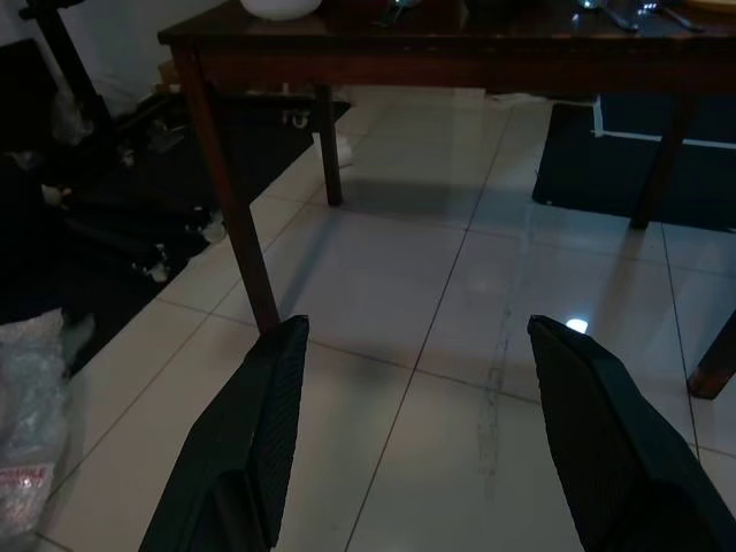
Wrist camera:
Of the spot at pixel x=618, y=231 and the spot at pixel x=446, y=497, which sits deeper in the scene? the spot at pixel x=618, y=231
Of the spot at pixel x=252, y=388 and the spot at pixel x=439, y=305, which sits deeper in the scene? the spot at pixel x=439, y=305
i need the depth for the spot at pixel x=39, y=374 1047 millimeters
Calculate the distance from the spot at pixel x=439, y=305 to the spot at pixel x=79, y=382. 869 millimeters
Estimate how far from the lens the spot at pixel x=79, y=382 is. 1089 millimeters
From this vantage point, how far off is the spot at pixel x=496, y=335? 1088 millimeters
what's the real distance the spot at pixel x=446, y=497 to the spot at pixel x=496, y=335 396 millimeters
